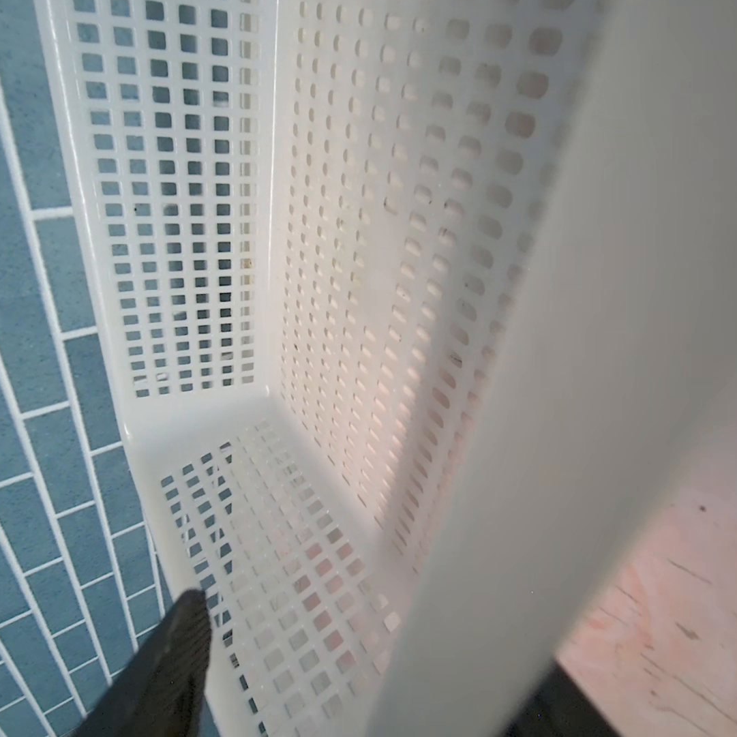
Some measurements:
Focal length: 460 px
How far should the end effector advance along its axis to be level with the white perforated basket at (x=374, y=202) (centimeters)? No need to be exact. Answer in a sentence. The axial distance from the jaws to the white perforated basket at (x=374, y=202) is 16 centimeters.
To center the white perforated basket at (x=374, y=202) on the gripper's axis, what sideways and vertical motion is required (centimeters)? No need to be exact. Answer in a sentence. To line the gripper up with the white perforated basket at (x=374, y=202) in its own frame, it should move 2 centimeters to the right and 5 centimeters up.
